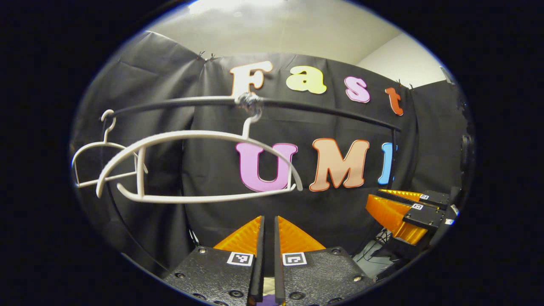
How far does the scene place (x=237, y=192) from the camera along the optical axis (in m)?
0.676

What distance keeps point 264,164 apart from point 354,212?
614mm

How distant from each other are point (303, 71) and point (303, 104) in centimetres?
64.2

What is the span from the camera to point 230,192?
678 mm

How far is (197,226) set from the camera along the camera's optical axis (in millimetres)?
628

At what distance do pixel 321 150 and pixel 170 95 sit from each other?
85.7 centimetres

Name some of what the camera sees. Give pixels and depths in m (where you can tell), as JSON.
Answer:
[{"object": "black rail", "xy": [323, 111], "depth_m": 0.244}, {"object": "bare white hanger", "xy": [199, 135]}]

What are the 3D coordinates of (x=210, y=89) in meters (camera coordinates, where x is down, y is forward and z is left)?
(-0.463, 0.705, 0.386)

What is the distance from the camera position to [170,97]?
1.704 ft

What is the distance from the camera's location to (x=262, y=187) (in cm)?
66.7

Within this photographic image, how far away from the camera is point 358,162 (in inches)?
23.81

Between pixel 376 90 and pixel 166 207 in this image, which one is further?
pixel 376 90

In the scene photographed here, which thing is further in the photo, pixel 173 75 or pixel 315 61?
pixel 315 61

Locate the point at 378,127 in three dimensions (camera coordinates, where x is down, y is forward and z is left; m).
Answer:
(-0.184, 0.607, -0.639)

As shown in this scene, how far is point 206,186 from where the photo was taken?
27.06 inches

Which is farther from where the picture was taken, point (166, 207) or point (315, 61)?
point (315, 61)

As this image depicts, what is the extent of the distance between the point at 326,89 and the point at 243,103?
64.0cm

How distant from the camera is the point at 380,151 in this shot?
1.994 feet
